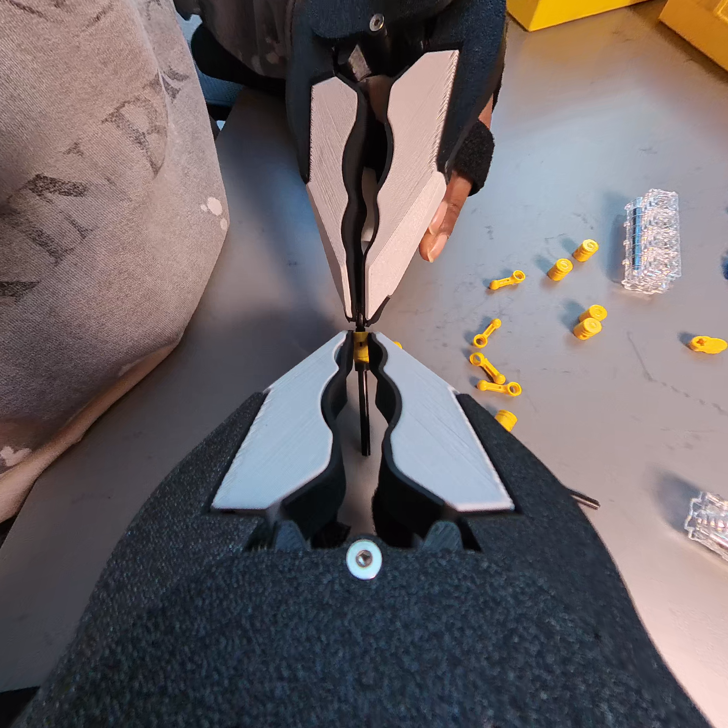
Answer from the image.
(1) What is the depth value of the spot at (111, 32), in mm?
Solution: 125
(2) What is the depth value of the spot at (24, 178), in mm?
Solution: 119
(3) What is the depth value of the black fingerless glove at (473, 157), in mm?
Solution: 137
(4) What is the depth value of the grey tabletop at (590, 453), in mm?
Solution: 159
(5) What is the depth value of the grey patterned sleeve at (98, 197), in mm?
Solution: 135
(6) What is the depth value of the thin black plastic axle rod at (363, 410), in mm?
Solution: 152
